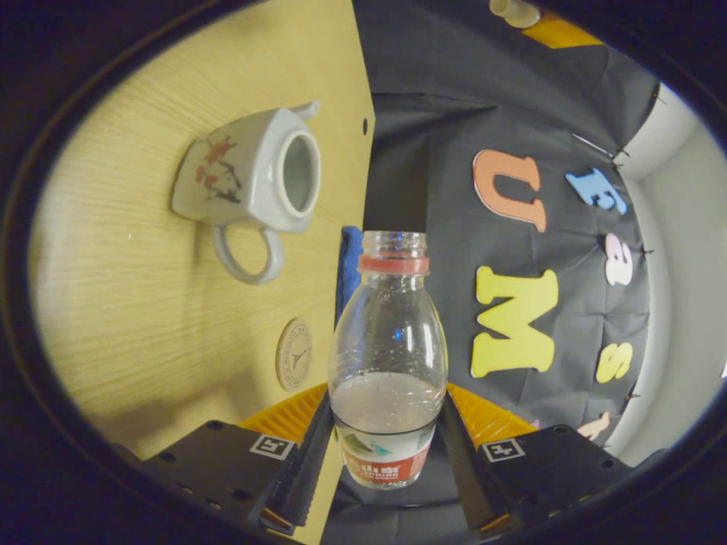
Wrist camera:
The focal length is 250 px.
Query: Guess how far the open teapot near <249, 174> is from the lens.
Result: 0.108 m
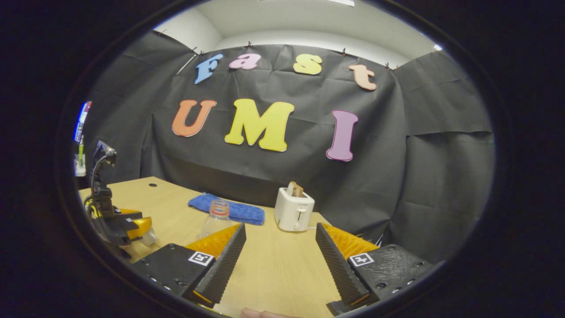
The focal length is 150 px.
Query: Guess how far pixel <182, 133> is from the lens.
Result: 0.797 m
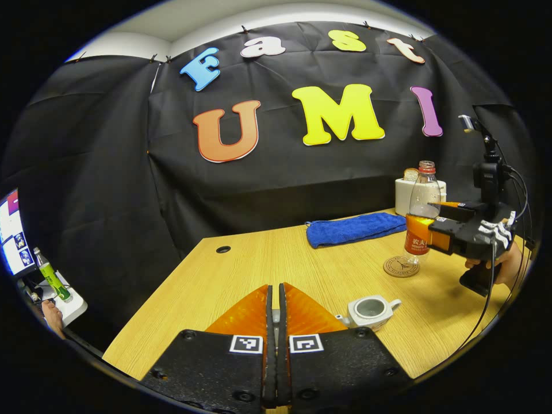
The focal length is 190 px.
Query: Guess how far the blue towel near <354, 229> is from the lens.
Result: 0.558 m
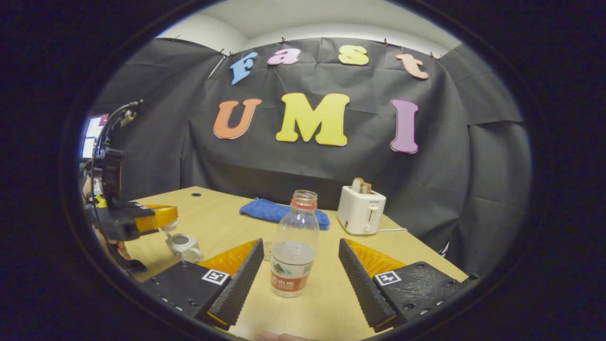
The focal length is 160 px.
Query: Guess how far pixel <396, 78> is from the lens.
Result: 0.611 m
